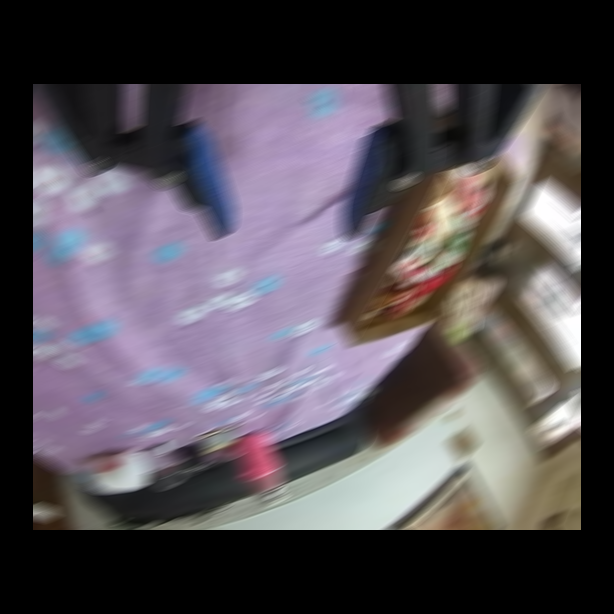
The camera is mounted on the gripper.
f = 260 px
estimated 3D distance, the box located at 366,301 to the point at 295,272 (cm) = 10.2
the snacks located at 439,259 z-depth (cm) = 33.4
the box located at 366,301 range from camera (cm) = 31.3
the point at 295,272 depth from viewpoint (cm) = 26.1
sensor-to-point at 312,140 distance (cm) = 16.5
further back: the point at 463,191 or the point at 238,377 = point at 238,377
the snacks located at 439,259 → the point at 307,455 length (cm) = 147.2
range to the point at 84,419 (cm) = 26.1
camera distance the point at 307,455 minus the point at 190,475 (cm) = 30.8
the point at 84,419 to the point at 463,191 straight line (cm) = 60.4
